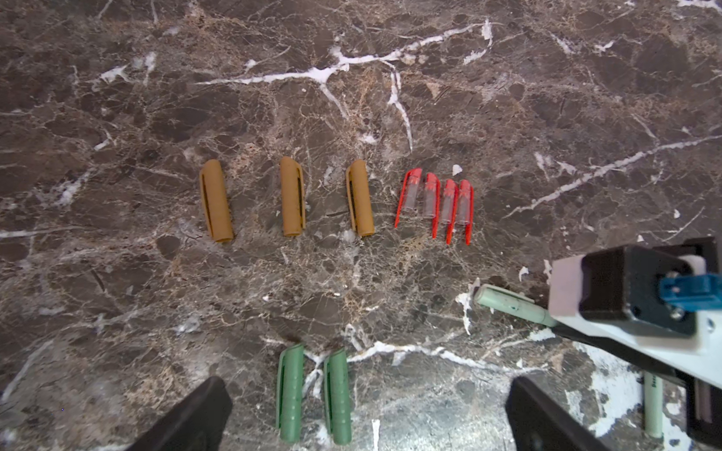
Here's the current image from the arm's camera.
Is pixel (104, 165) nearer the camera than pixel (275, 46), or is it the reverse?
Pixel (104, 165)
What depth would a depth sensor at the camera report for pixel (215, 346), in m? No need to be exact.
~0.21 m
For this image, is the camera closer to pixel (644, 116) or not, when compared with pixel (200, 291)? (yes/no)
No
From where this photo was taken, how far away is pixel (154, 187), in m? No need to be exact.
~0.22 m
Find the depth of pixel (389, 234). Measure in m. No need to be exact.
~0.24 m
